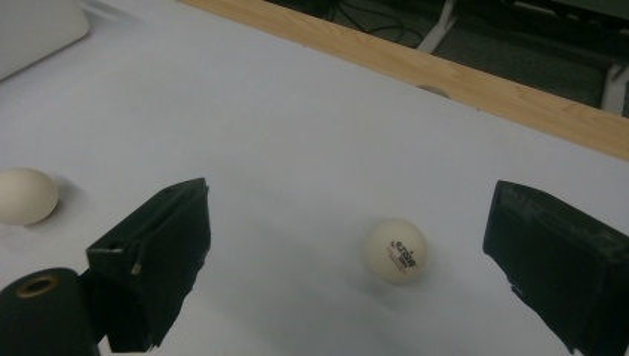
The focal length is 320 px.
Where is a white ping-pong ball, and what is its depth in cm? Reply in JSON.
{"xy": [396, 246], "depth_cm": 19.0}
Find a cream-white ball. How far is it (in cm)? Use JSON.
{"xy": [28, 193], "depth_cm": 21.1}
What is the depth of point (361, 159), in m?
0.278
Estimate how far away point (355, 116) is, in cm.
31.1
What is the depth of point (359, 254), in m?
0.227
